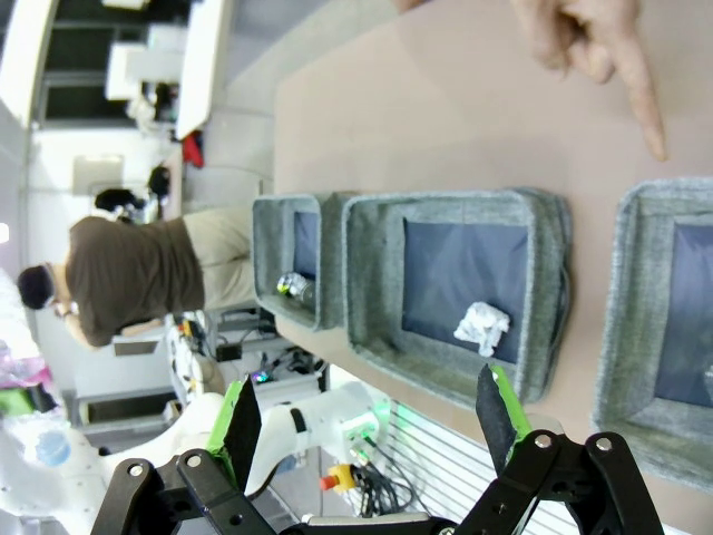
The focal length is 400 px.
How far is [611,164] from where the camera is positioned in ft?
1.065

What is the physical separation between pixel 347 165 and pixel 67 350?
570.6 cm

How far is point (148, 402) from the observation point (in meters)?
5.309

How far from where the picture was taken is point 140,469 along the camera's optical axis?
9.0 cm

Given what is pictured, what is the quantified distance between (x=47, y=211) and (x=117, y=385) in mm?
2700

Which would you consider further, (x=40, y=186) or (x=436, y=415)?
(x=40, y=186)

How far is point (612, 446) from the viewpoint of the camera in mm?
88

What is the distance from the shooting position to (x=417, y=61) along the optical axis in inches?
20.58

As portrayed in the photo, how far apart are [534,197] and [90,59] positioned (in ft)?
20.503

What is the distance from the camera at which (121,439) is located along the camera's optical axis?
14.722 ft

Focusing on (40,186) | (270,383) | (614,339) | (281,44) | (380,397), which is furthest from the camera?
(40,186)

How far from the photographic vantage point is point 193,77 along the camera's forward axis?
72.81 inches

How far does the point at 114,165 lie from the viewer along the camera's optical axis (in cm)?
498.8

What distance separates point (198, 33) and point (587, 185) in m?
2.138

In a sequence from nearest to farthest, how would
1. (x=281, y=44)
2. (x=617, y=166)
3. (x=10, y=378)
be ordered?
1. (x=10, y=378)
2. (x=617, y=166)
3. (x=281, y=44)

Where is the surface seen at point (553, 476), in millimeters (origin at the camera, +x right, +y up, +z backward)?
(51, -51, -86)

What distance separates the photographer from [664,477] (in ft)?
0.706

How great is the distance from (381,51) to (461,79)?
184 mm

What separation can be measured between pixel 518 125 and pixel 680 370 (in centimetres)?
30.5

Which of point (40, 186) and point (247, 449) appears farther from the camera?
point (40, 186)

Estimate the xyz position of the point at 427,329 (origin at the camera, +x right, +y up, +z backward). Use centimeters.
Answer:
(10.0, -7.2, -54.5)

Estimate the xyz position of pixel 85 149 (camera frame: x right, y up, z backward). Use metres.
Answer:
(-3.813, 1.794, -4.737)

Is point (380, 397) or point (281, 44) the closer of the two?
point (380, 397)
